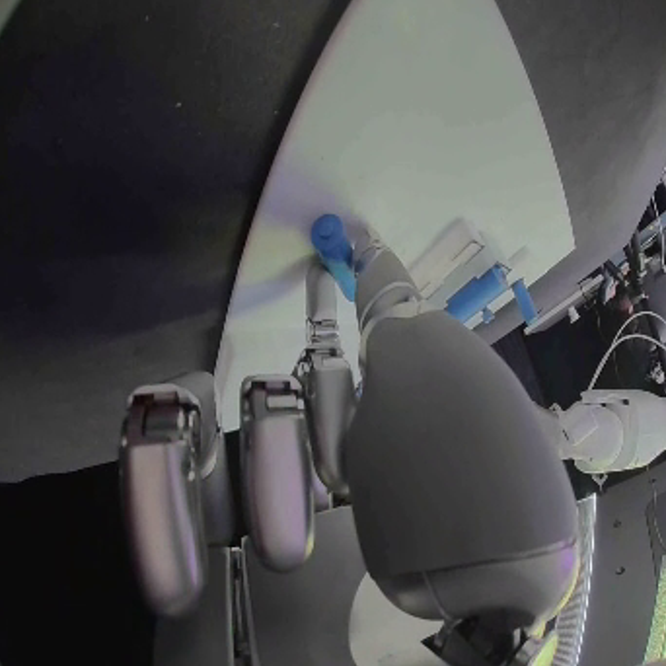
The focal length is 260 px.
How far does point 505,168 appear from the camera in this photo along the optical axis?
10.8 centimetres

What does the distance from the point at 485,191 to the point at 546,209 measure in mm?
86

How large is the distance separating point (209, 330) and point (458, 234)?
5.95 inches

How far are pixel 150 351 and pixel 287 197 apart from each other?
0.111 meters

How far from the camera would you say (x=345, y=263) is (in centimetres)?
11.6

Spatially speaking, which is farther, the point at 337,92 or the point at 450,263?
the point at 450,263

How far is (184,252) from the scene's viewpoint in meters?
0.098

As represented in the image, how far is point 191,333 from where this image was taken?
14.1cm

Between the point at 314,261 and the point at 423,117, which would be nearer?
the point at 423,117

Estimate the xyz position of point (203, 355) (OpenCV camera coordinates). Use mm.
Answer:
(-85, 11, 162)

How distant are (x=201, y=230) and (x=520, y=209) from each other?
0.187m

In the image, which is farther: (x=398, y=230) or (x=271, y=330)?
(x=271, y=330)

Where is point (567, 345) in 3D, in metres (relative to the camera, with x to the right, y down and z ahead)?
(2.121, 0.068, 1.768)

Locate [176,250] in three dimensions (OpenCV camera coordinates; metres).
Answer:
(-0.064, -0.027, 0.096)

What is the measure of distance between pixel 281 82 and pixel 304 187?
0.106 ft

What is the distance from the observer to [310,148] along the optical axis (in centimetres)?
7.9

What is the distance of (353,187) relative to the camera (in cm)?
9.8

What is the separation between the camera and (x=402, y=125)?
0.080 metres

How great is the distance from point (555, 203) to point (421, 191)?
13.8 cm

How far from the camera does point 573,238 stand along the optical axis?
0.725 ft

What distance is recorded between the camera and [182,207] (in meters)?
0.083
